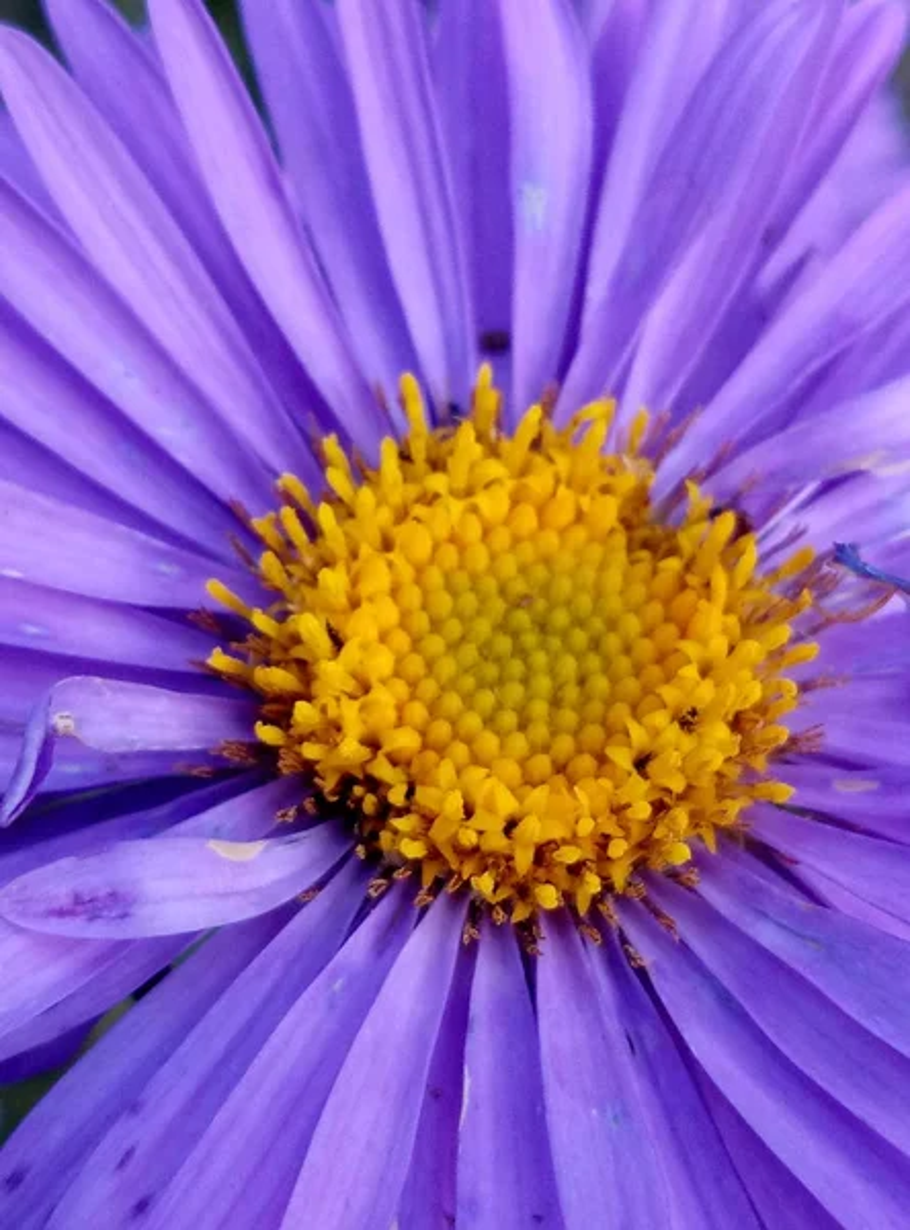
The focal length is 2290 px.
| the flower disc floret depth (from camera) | 6 centimeters |
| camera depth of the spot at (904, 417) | 6 centimeters |
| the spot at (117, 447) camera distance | 6 centimeters |
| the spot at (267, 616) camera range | 6 centimeters |
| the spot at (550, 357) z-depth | 6 centimeters |
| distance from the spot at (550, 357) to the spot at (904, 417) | 1 centimeter |
